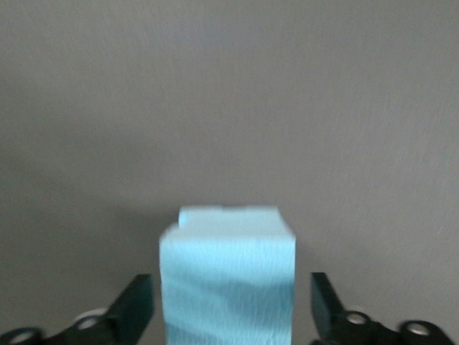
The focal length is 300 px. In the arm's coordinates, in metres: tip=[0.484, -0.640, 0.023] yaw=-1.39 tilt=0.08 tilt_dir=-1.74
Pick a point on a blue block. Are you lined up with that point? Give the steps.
Blue block: pixel (228, 292)
Spot straight below the gripper: (232, 295)
Offset right in the picture ≈ -0.001 m
Offset up in the picture ≈ 0.014 m
Picture right, in the arm's axes = (cos(yaw), sin(yaw)) = (cos(-1.39), sin(-1.39)) = (0.180, -0.984)
Picture up, in the arm's axes = (-sin(yaw), cos(yaw)) = (0.984, 0.180)
Move = offset right × picture right + offset up × picture up = -0.001 × (0.180, -0.984) + 0.014 × (0.984, 0.180) = (0.014, 0.004) m
New position = tip + move = (0.484, -0.640) + (0.014, 0.004) = (0.498, -0.636) m
Length of the move = √(0.014² + 0.004²) = 0.015 m
Lined up (within 0.02 m)? 0.015 < 0.02, so yes
